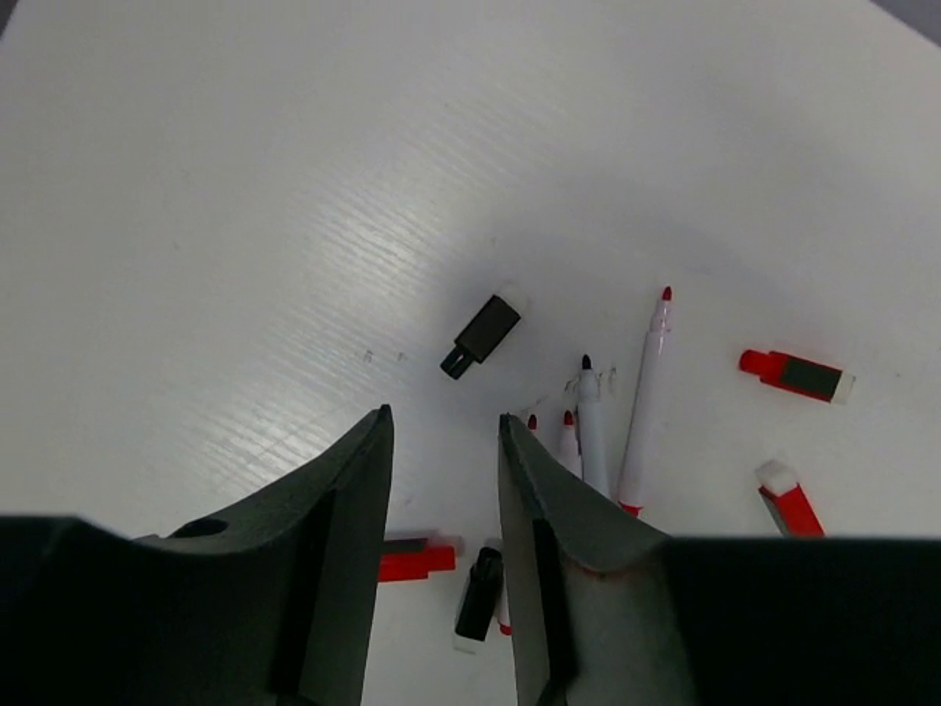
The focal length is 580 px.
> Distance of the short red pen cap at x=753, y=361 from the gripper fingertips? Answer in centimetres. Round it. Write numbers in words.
Thirteen centimetres.
